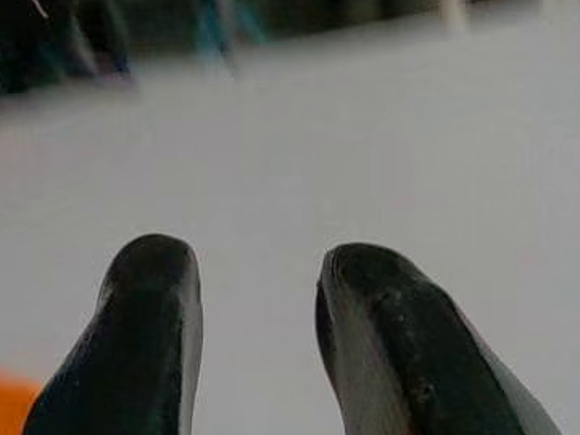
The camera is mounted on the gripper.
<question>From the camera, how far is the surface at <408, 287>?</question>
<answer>about 8 cm</answer>
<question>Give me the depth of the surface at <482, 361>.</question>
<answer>about 7 cm</answer>
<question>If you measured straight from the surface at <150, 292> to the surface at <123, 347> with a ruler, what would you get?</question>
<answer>about 1 cm</answer>
